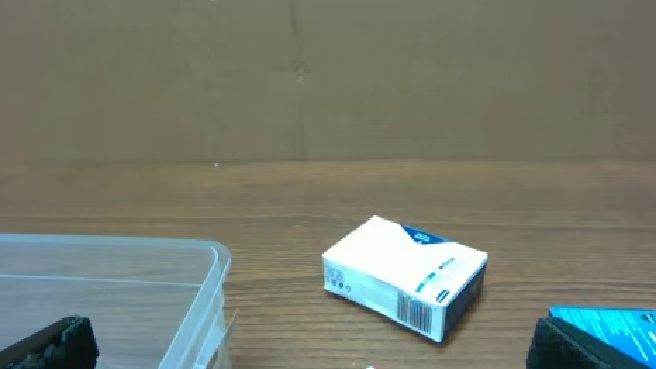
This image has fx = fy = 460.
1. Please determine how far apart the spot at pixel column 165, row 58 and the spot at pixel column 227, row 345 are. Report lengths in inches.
17.5 inches
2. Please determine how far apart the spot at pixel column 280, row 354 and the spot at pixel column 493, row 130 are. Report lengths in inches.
16.3 inches
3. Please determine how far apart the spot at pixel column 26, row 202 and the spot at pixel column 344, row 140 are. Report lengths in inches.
16.9 inches
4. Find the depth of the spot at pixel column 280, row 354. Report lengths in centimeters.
33.4 centimeters
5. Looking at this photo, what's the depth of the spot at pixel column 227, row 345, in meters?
0.287 meters
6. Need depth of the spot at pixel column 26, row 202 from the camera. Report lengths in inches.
22.6 inches
